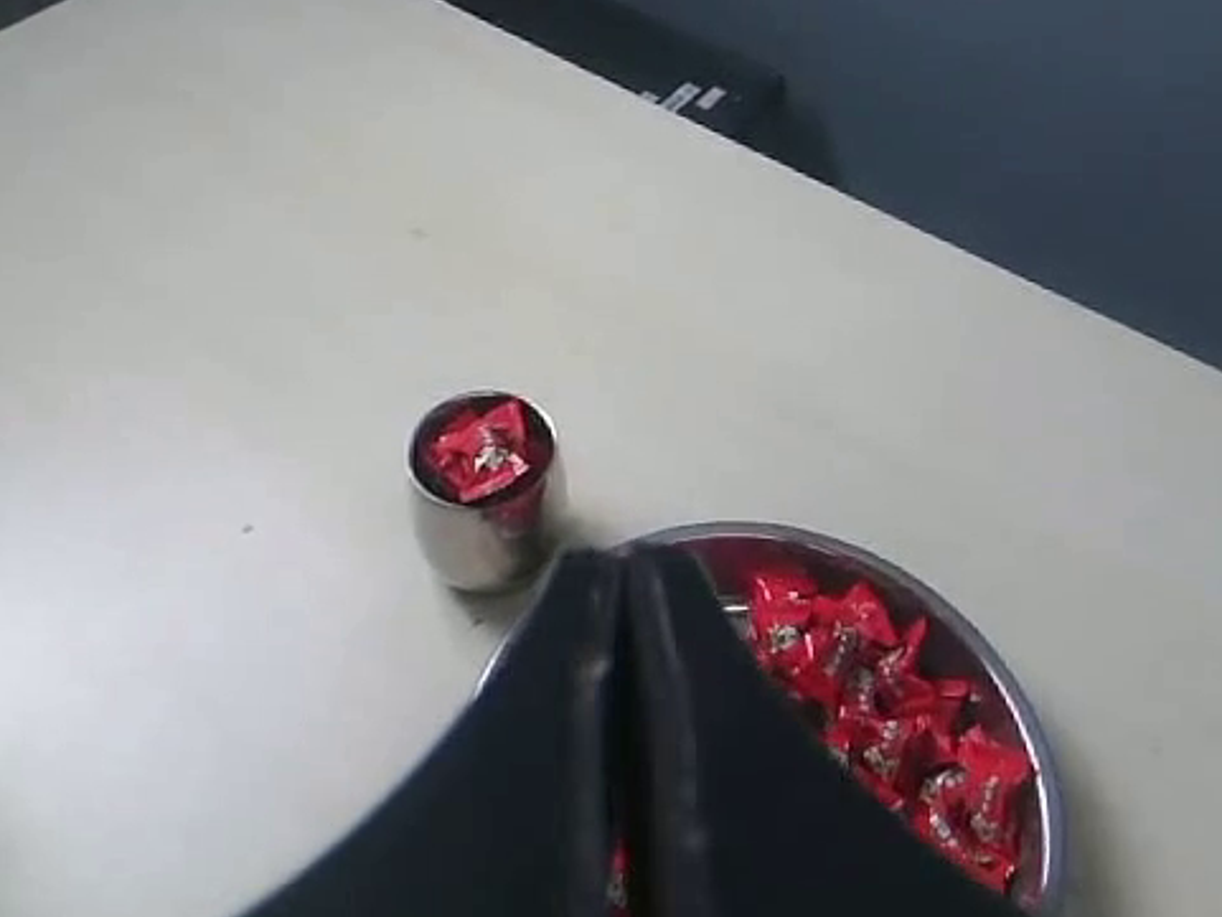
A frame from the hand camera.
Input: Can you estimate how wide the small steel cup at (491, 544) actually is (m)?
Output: 0.07 meters
